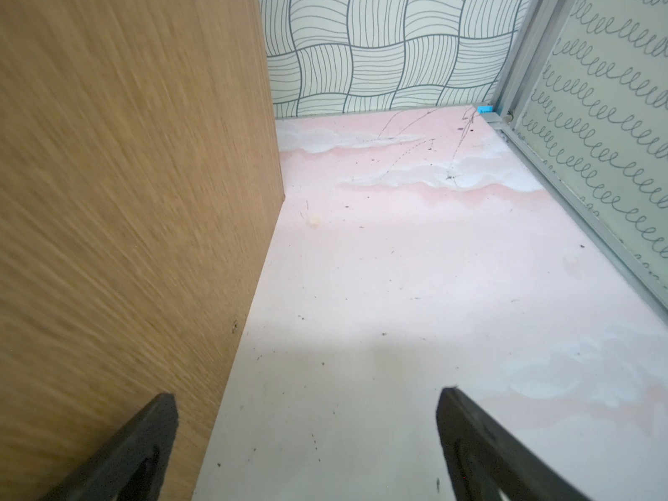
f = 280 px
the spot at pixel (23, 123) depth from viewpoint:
5.0 cm
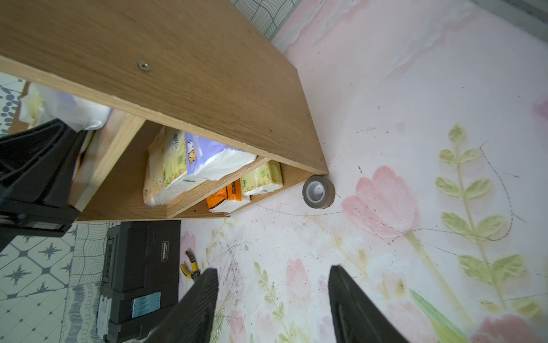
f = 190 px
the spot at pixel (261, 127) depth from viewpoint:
24.6 cm
